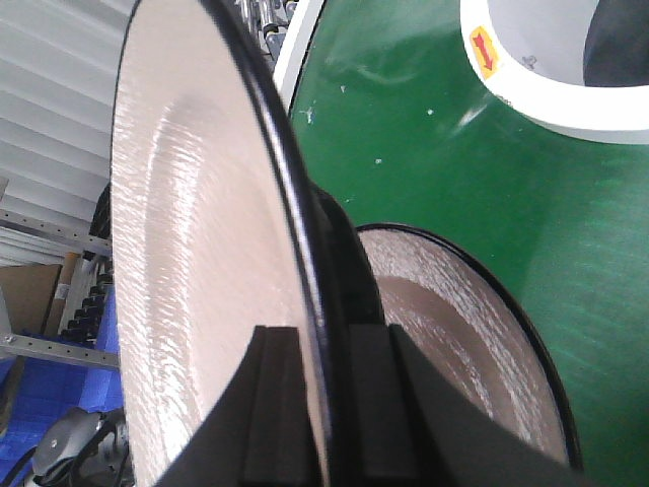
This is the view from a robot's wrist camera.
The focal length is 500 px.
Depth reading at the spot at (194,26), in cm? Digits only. 14.4
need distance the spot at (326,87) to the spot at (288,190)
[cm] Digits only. 97.6
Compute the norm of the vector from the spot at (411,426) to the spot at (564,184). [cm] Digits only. 48.5
